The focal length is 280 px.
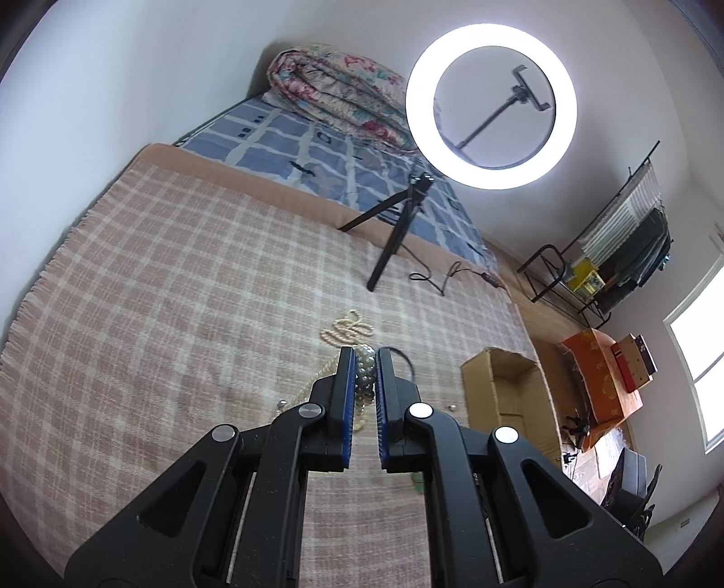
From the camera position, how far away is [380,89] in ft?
2.775

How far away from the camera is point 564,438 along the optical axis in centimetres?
97.5

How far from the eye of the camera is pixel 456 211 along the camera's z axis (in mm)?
1048

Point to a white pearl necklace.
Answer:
(364,380)

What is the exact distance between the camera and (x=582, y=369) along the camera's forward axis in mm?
1318

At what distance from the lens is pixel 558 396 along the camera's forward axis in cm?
118.5

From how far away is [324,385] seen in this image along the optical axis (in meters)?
0.093

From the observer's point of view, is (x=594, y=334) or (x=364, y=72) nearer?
(x=364, y=72)

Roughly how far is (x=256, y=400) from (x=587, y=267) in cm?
247.1

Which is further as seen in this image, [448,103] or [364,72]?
[448,103]

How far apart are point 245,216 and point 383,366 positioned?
388 mm

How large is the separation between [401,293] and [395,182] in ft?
1.795

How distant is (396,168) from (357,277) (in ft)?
2.363

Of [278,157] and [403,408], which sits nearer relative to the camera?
[403,408]

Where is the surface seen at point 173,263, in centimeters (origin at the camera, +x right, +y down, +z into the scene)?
(-23.8, -2.7, 29.0)

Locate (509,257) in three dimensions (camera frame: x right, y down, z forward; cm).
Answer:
(122.4, -23.2, 210.7)

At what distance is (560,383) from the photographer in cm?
128.6

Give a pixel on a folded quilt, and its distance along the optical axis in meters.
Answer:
[335,95], 0.875 meters

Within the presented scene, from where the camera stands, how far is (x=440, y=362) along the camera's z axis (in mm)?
423
